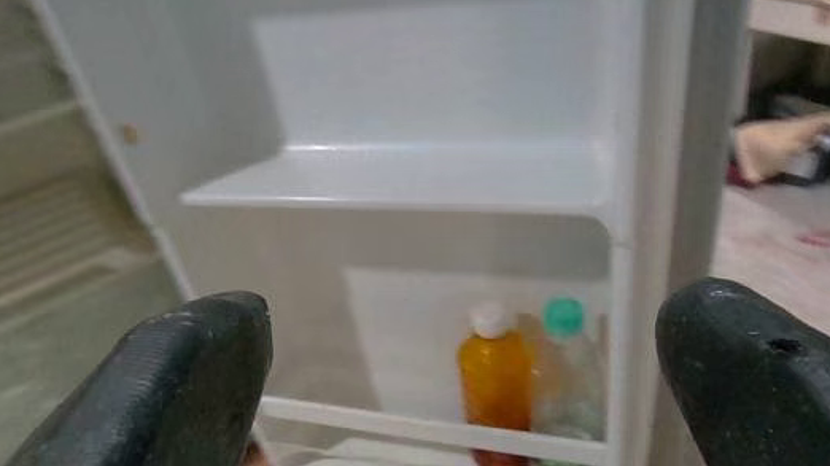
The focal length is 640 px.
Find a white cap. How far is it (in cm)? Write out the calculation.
Location: (490, 318)
Opposite edges: (471, 319), (511, 319)
Size in pixels = 511 - 471 = 40 px
True size: about 3.2 cm
Depth = focal length * true size / size in pixels = 640 * 3.2 / 40 = 51.2 cm
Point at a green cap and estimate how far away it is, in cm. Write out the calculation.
Location: (565, 312)
Opposite edges: (563, 298), (563, 337)
Size in pixels = 337 - 298 = 39 px
True size: about 3.0 cm
Depth = focal length * true size / size in pixels = 640 * 3.0 / 39 = 49.2 cm
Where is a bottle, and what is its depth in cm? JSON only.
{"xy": [495, 358], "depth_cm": 52.3}
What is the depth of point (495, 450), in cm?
54.6
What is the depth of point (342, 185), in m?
0.45
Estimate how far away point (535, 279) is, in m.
0.50
